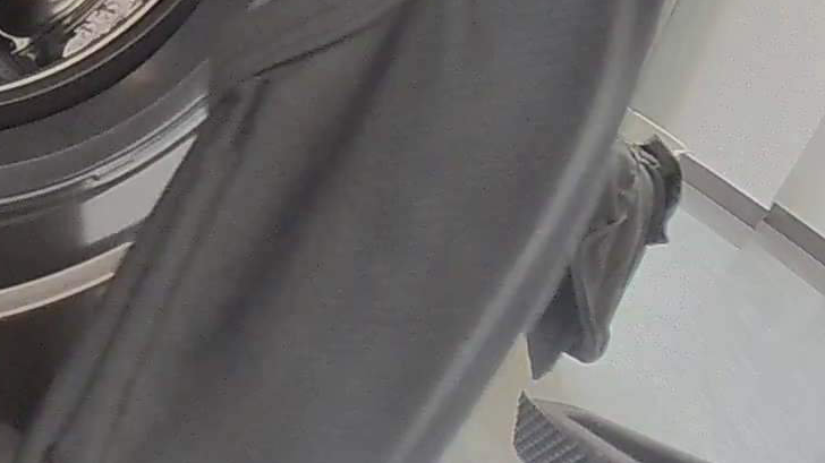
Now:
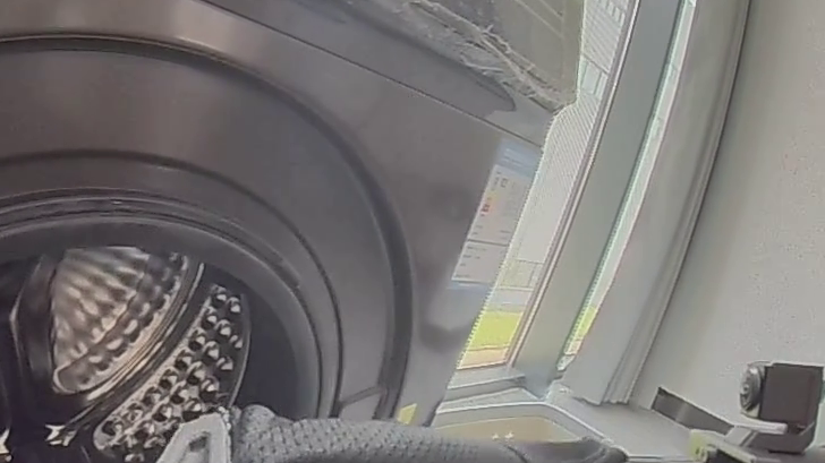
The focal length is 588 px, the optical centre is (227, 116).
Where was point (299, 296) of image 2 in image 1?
out of view
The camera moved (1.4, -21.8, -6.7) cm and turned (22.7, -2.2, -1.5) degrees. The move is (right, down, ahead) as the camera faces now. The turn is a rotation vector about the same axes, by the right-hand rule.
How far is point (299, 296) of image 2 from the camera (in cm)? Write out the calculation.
Same point in image 1: out of view, so can't triangulate
Depth ≈ 32.7 cm
